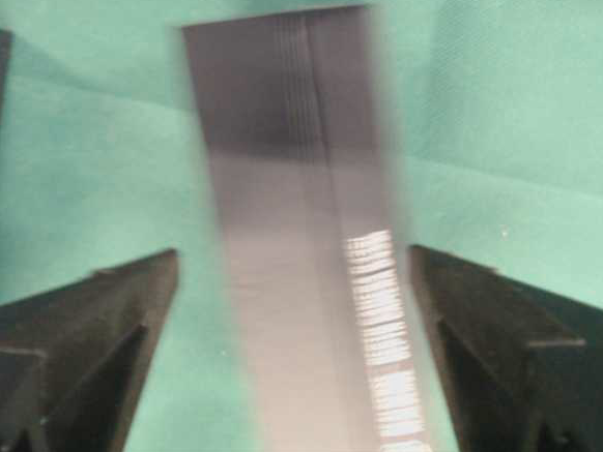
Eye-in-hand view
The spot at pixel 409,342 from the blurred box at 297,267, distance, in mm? 38mm
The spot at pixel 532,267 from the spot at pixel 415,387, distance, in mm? 103mm
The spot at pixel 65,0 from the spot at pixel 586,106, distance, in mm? 200mm
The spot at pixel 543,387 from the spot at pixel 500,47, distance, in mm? 188mm
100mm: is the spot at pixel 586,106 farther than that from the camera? yes
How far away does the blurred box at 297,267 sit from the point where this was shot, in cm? 18.2cm
